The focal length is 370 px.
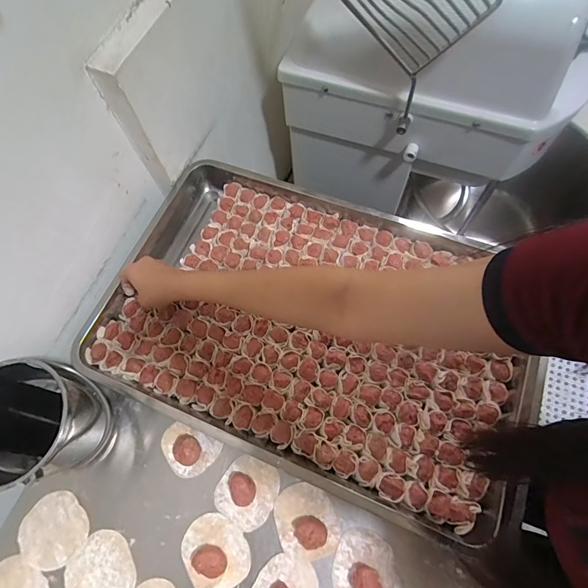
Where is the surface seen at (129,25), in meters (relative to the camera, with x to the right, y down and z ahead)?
(-0.202, -0.330, 0.454)

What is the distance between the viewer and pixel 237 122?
2.375 ft

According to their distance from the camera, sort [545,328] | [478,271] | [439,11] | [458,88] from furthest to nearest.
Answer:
[458,88] > [439,11] > [478,271] > [545,328]

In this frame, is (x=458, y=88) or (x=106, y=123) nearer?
(x=106, y=123)

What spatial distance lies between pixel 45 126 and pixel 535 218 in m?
1.223

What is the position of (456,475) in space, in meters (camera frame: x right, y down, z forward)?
(0.197, 0.220, 0.447)

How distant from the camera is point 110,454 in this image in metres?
0.504

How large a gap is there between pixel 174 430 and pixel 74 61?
471mm

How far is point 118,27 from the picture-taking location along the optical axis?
45.0 centimetres

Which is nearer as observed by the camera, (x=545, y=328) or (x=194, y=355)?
(x=545, y=328)

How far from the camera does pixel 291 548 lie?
0.449 metres

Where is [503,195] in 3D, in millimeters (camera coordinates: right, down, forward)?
(611, -287, 1075)

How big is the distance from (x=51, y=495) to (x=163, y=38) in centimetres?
61.9

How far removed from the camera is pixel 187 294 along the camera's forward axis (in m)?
0.455

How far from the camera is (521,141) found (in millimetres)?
607

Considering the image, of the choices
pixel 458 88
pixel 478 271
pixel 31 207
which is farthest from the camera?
pixel 458 88

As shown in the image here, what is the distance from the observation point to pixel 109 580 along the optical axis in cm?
44.7

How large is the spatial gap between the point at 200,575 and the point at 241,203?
516 millimetres

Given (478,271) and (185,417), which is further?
(185,417)

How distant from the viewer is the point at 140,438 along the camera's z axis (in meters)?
0.511

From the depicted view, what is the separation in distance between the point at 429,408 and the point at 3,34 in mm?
609

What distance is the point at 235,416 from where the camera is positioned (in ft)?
1.594

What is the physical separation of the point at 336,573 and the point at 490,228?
105.4 cm
